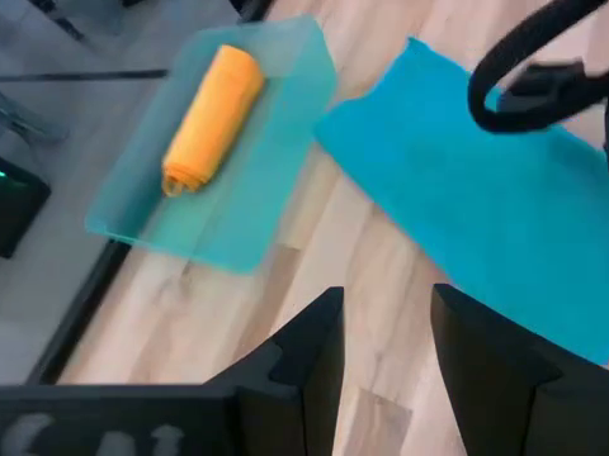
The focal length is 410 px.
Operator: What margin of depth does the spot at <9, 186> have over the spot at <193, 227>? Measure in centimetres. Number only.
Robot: 178.9
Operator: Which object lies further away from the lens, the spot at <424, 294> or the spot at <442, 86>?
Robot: spot at <442, 86>
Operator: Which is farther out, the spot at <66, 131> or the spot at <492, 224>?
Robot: spot at <66, 131>
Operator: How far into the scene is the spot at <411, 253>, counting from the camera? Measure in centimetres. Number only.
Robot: 30.6
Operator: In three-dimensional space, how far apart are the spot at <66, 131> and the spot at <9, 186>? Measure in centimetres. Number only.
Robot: 48.7
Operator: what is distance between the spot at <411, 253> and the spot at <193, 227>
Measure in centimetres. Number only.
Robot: 24.1
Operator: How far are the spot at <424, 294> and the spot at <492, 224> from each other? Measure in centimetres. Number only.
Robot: 7.1
